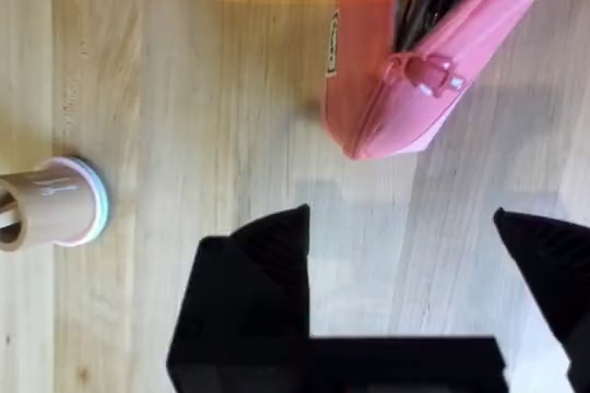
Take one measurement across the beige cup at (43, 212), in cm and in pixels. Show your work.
Real span ≈ 5.8 cm
Edges: (31, 171), (53, 242)
Apparent span = √((53 − 31)² + (242 − 171)²) = 74 px
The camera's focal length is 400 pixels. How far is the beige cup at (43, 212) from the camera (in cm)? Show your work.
Depth = focal length × real span ÷ apparent span = 400 × 5.8 ÷ 74 = 31.4 cm
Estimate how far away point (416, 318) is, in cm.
29.7
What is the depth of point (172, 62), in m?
0.317
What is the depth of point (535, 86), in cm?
25.4
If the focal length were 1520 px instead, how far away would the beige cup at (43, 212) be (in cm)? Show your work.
Depth = focal length × real span ÷ apparent span = 1520 × 5.8 ÷ 74 = 119.1 cm
